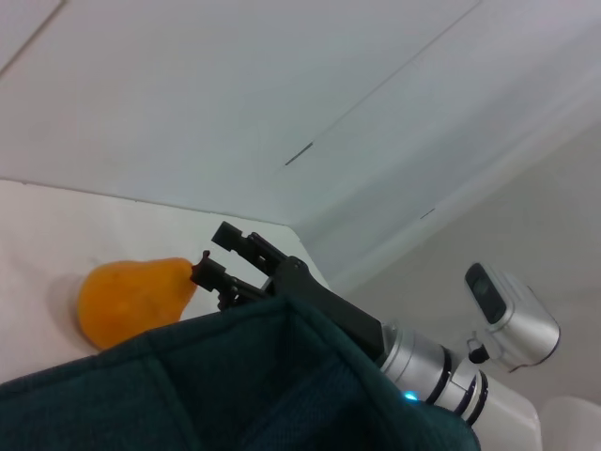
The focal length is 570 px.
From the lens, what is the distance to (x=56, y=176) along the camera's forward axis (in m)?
0.466

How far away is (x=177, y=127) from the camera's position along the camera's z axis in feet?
1.621

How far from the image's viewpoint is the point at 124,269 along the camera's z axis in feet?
1.323

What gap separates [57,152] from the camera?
0.440m

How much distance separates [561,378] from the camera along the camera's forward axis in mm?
1468

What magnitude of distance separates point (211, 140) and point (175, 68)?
4.82 inches

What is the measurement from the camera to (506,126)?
40.92 inches

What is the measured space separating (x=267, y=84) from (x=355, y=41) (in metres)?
0.092

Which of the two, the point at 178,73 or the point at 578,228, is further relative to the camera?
the point at 578,228

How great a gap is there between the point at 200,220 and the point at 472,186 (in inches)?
34.07

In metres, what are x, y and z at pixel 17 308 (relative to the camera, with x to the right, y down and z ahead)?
(-0.180, 0.052, 0.374)

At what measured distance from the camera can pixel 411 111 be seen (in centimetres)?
73.8

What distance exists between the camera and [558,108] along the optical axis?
44.22 inches

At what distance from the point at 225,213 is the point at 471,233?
1.020 metres

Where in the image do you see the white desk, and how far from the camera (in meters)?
(56, 225), 0.453 meters

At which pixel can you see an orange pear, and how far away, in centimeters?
(131, 298), 38.7 centimeters

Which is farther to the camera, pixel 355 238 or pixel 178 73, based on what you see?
pixel 355 238

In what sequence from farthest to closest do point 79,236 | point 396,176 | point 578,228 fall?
point 578,228
point 396,176
point 79,236

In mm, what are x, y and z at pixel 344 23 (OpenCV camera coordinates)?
(42, -175, 489)
